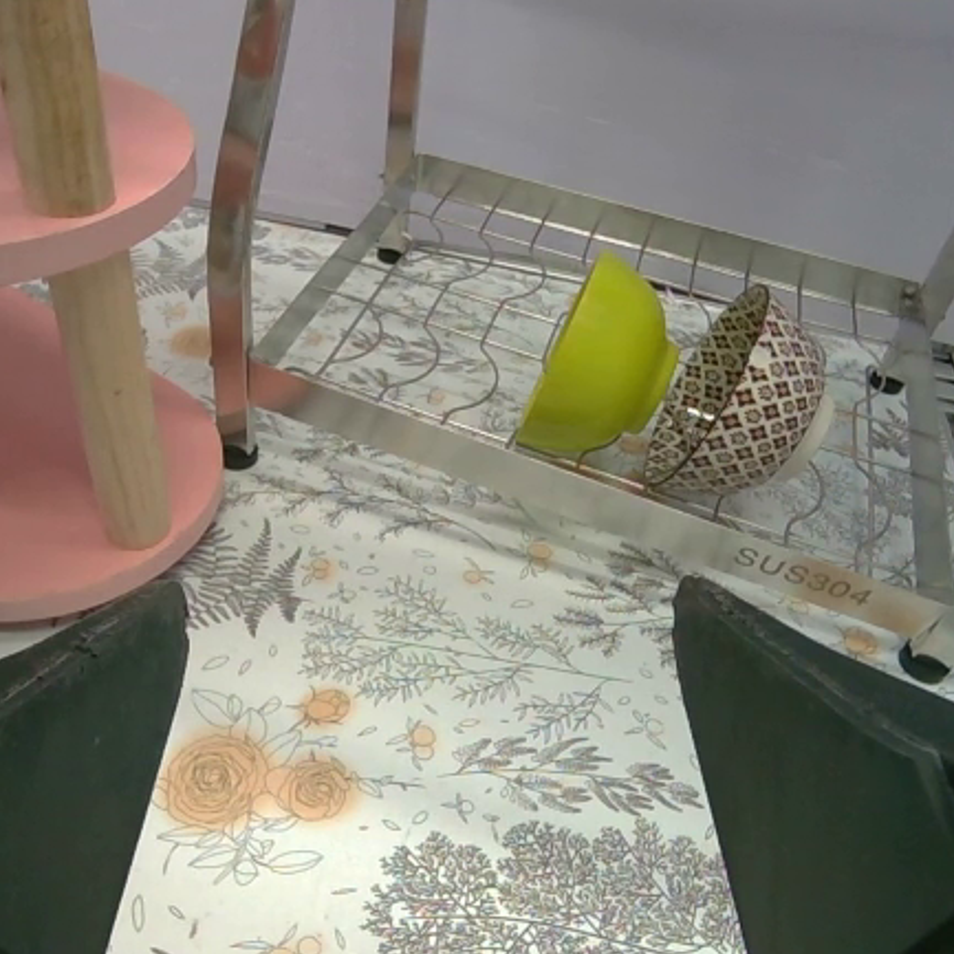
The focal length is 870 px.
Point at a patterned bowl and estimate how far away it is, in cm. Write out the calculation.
Location: (747, 413)
Endpoints: (691, 490), (805, 330)
Span in pixels = √((805 − 691)² + (490 − 330)²) = 196 px
Real span ≈ 9.3 cm
Depth = focal length × real span ÷ span in pixels = 870 × 9.3 ÷ 196 = 41.3 cm
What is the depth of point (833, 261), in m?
0.586
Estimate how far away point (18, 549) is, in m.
0.391
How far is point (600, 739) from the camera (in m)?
0.387
